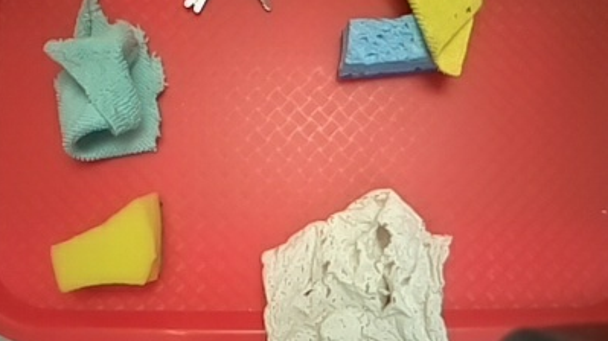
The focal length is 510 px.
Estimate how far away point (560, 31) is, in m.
0.31
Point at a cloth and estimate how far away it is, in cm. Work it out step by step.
Pixel: (107, 82)
Endpoints: (56, 84), (160, 63)
Apparent size = √((160 - 56)² + (84 - 63)²) = 106 px
Real size ≈ 6.1 cm
Depth = focal length × real size / apparent size = 510 × 6.1 / 106 = 29.3 cm
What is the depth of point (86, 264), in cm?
27.6
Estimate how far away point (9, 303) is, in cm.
28.7
